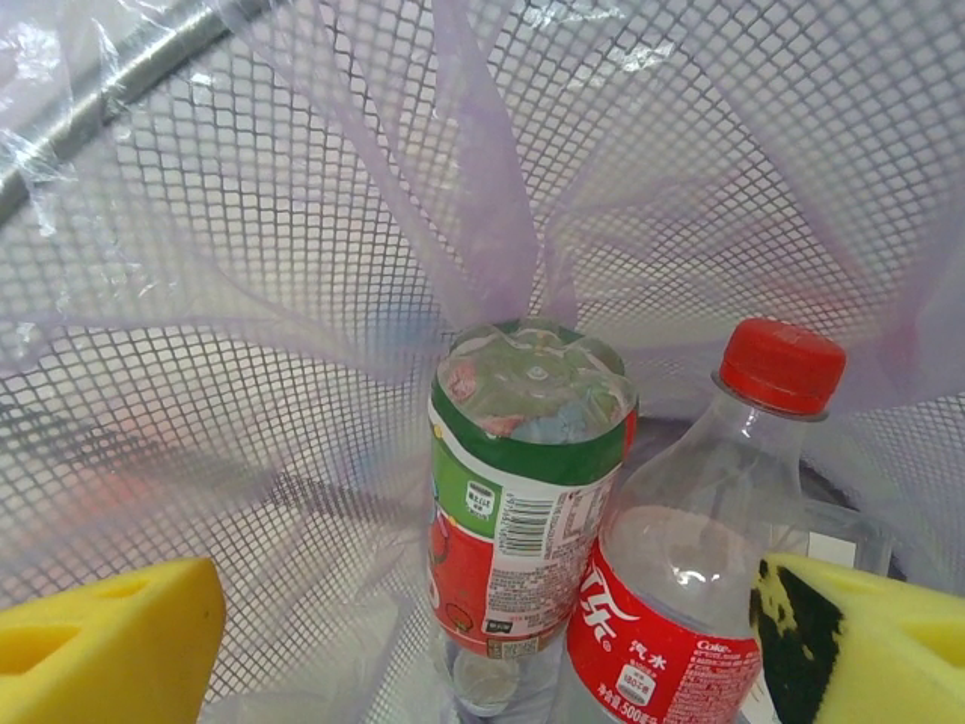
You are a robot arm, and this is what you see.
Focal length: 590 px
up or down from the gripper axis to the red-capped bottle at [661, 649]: Down.
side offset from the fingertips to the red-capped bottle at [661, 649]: 5.3 centimeters right.
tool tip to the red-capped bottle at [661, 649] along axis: 5.1 centimeters.
